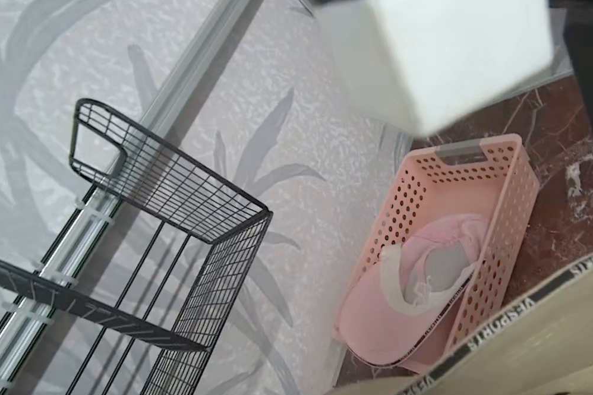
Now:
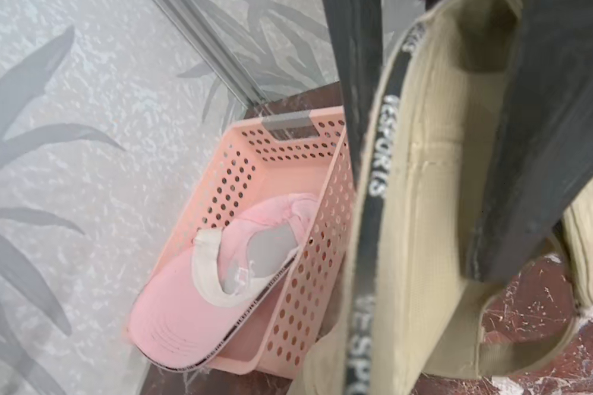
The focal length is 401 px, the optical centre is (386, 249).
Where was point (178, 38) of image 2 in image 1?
hidden
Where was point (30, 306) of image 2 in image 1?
[269, 304]
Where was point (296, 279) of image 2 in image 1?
[472, 297]
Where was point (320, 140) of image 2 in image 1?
[488, 164]
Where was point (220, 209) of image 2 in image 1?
[398, 227]
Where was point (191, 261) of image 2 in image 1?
[379, 274]
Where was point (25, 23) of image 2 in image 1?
[265, 92]
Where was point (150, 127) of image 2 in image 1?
[342, 159]
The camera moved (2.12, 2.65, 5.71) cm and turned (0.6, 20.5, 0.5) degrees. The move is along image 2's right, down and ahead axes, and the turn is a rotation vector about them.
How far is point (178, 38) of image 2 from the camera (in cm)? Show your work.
In image 1: hidden, so can't triangulate
Depth ≈ 66.3 cm
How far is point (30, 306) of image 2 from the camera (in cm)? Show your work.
In image 1: (269, 304)
Lens distortion: small
Corrected for the turn = (269, 304) rotated by (-0.6, -20.5, -0.5) degrees = (87, 322)
Shift in x = 87 − 30 = 57 px
Pixels from centre = 87 − 386 = -299 px
Depth = (focal length × move right − pixels from centre × move ahead) / shift = (401 × 2.12 − (-299) × 5.71) / 57 = (850.12 − (-1707.29)) / 57 = 2557.41 / 57 = 44.9 cm
